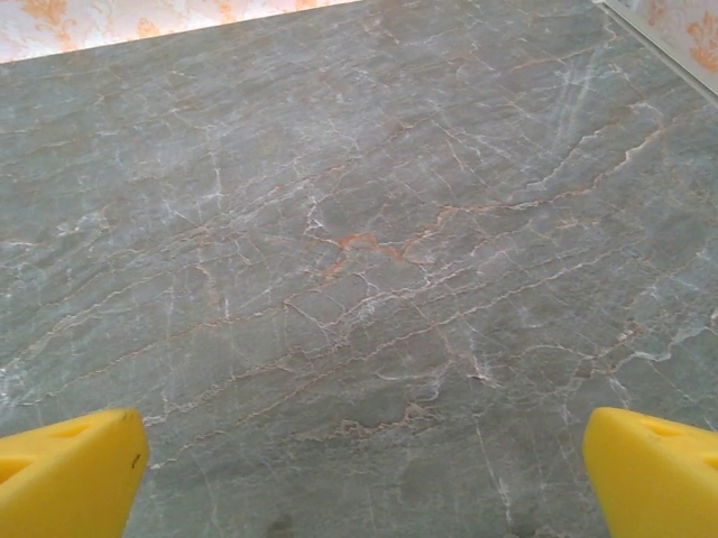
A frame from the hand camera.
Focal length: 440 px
How much farther the spot at [358, 242] is than the spot at [316, 418] from the camera: 4.7 centimeters.
From the lens, the spot at [589, 71] is about 26.6 centimeters away.
The spot at [589, 71] and the spot at [114, 235] are 28.8 centimeters apart.
The spot at [456, 239] appears at a camera distance of 19.6 centimeters.
